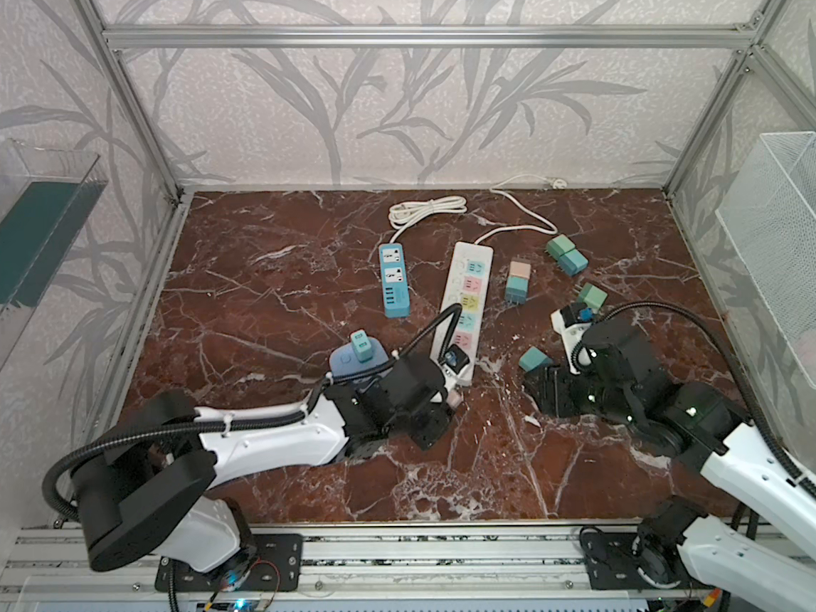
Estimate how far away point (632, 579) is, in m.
0.74
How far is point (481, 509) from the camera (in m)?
0.81
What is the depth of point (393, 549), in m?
0.78
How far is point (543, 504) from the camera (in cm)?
81.3
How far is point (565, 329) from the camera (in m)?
0.72
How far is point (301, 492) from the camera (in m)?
0.82
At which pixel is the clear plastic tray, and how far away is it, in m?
(23, 219), 0.748 m
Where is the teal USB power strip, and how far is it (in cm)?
(392, 257), 108.9 cm
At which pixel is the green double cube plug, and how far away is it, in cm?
(571, 262), 108.2 cm
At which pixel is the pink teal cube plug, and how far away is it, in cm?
(516, 289), 104.6 cm
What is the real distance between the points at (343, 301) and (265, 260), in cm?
20.5
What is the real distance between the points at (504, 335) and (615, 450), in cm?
26.5
